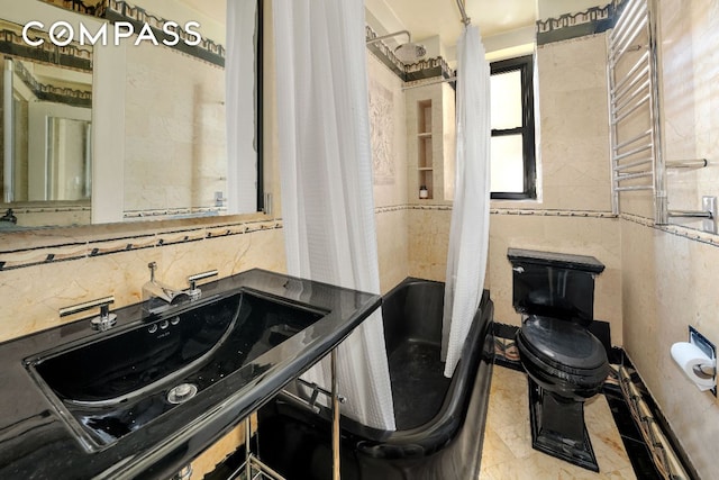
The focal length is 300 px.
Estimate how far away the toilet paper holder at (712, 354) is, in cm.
97.7
